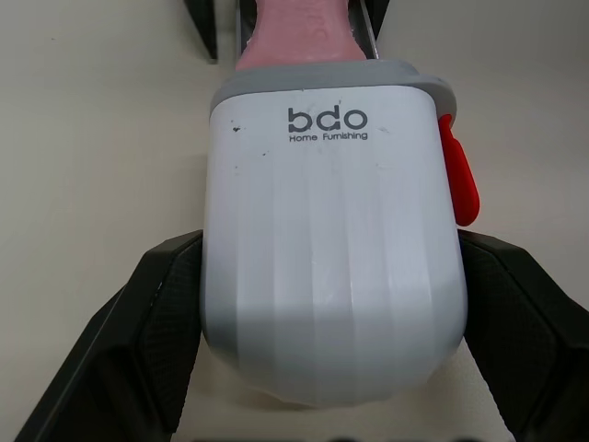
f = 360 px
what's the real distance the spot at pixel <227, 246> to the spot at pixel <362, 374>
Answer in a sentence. That's roughly 0.036 m.
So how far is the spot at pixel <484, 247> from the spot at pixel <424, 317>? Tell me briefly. Best guess: 0.023 m.
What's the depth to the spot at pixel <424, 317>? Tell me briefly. Maybe 0.068 m.
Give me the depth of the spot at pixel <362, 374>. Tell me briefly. 0.068 m or so.
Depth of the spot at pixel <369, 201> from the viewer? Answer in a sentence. Its depth is about 0.075 m.
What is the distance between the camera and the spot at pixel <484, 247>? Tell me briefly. 0.078 m from the camera.
